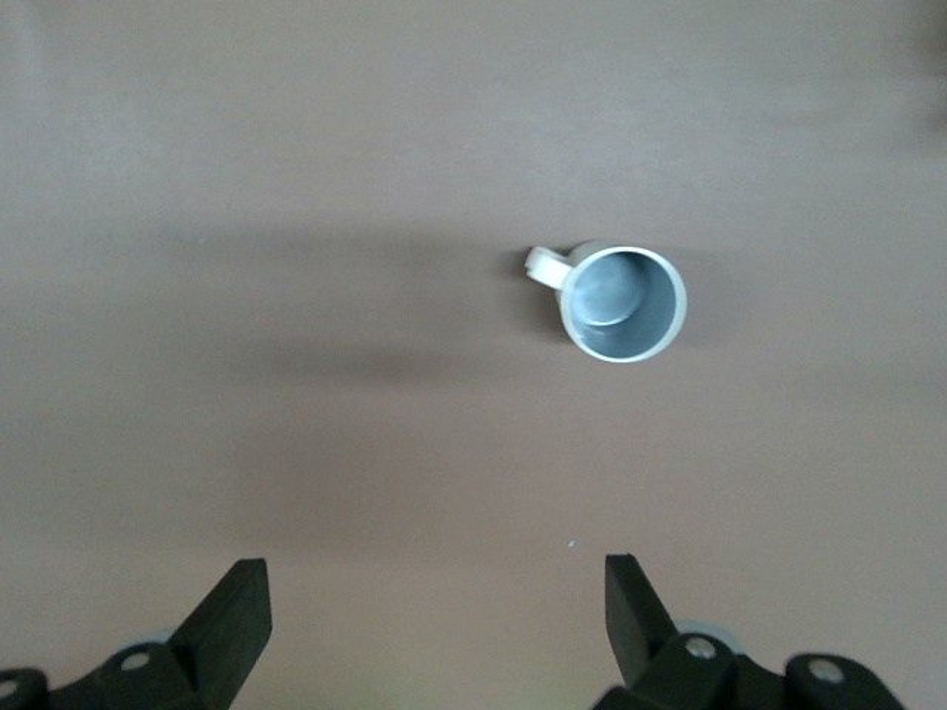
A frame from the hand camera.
In this wrist-cam shot, is the cup @ (622, 301) right of the fingers?
(a) No (b) Yes
(b) Yes
Question for the scene: gripper goes 20 cm ahead in its facing direction — is the cup @ (622, 301) still beyond it?
(a) Yes (b) No
(a) Yes
In the gripper's own coordinates, how far up or down is the cup @ (622, 301) from its approach axis?
(a) up 7.0 cm (b) down 7.0 cm
(a) up 7.0 cm
